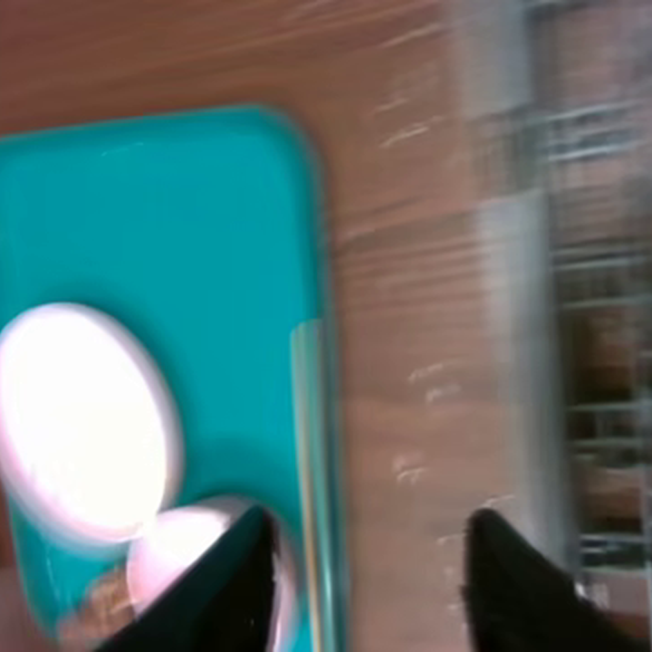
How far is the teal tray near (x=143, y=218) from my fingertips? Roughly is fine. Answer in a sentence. From the end effector fingertips to the teal tray it is 359 mm.
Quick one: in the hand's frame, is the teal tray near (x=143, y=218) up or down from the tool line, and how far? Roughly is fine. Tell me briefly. Shift 30 mm down.
